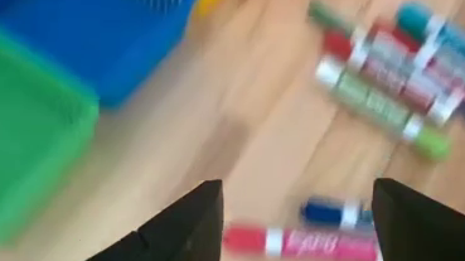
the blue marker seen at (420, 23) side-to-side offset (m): right 0.126
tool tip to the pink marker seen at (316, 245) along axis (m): 0.129
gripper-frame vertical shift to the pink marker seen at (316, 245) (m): down 0.108
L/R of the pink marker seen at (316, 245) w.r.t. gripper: right
